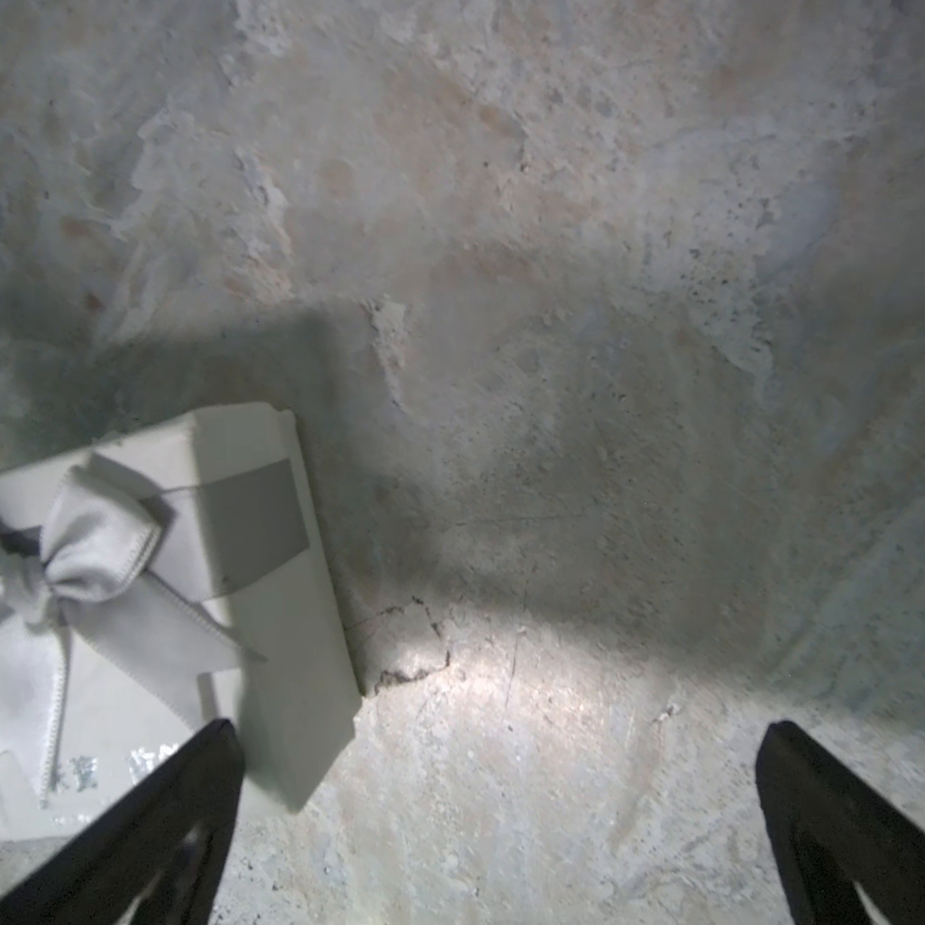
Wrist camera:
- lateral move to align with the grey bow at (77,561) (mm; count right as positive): -77
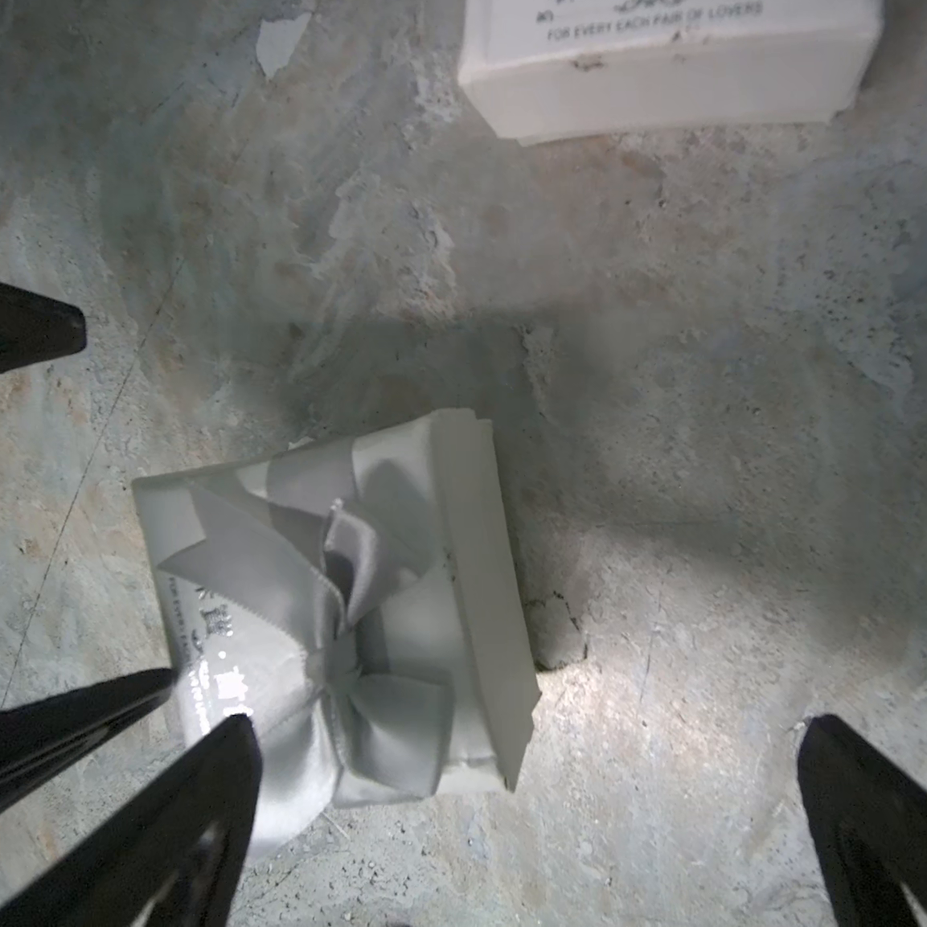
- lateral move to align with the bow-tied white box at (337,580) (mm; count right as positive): -37
